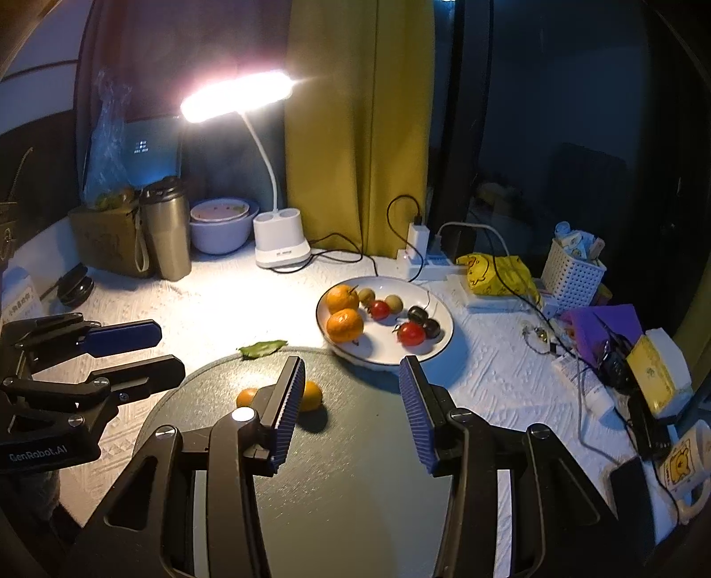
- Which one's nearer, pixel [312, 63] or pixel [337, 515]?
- Pixel [312, 63] and pixel [337, 515] differ in depth, and the closer of them is pixel [337, 515].
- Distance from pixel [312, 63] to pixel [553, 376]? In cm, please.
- Taking depth into account, pixel [553, 376] and pixel [312, 63] are 58.3 cm apart.
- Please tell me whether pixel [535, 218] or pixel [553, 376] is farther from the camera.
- Of pixel [535, 218] and pixel [553, 376], the one sitting further away is pixel [535, 218].
